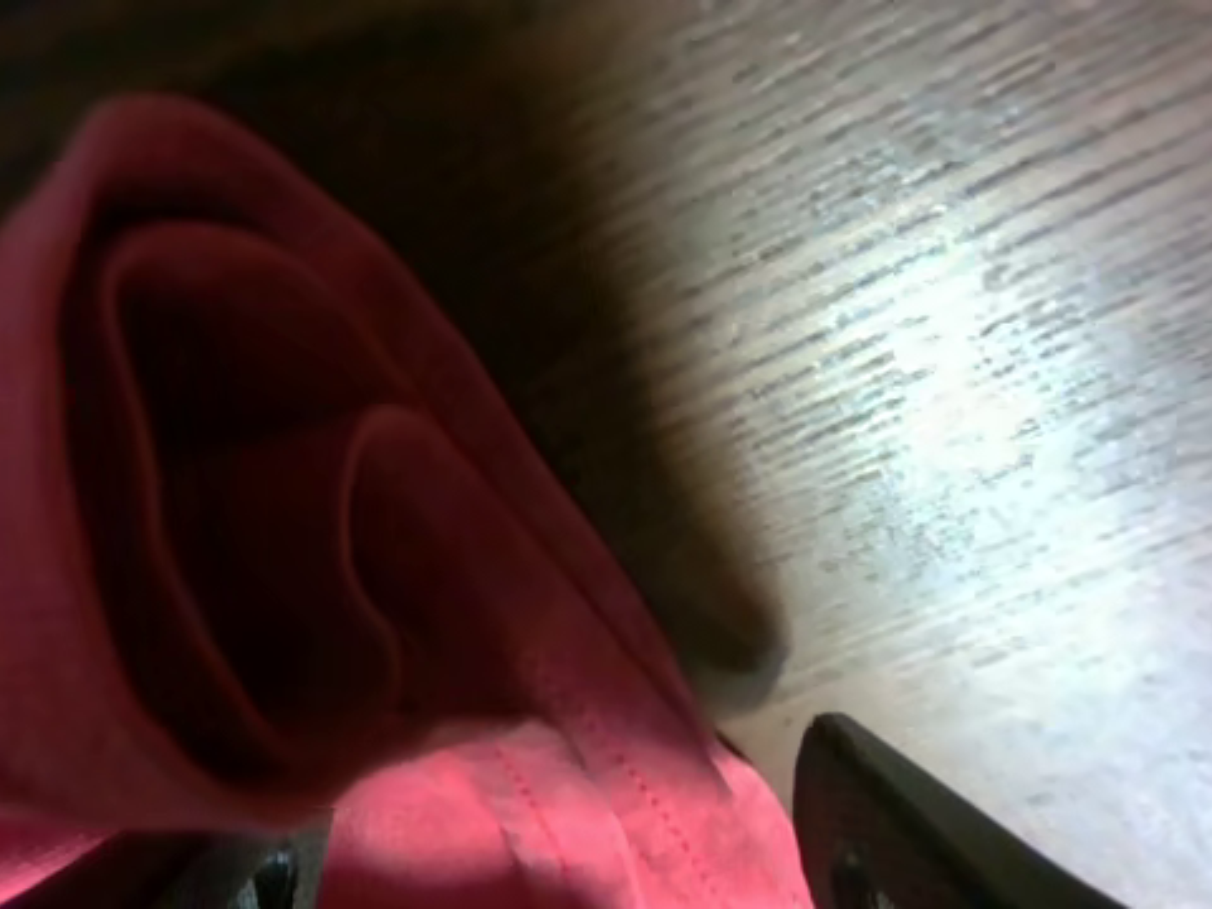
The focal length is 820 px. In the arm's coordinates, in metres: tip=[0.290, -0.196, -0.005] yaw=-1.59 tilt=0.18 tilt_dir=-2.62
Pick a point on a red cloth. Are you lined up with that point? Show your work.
Red cloth: pixel (175, 382)
Spot straight below the gripper: (561, 752)
Offset right in the picture ≈ -0.031 m
Offset up in the picture ≈ 0.049 m
Picture right, in the arm's axes = (cos(yaw), sin(yaw)) = (cos(-1.59), sin(-1.59)) = (-0.019, -1.000)
Picture up, in the arm's axes = (-sin(yaw), cos(yaw)) = (1.000, -0.019)
Move = offset right * picture right + offset up * picture up = -0.031 * (-0.019, -1.000) + 0.049 * (1.000, -0.019) = (0.050, 0.030) m
New position = tip + move = (0.290, -0.196) + (0.050, 0.030) = (0.340, -0.166) m
Length of the move = sqrt(0.050^2 + 0.030^2) = 0.058 m
Lined up (within 0.02 m)? 0.058 >= 0.02, so no
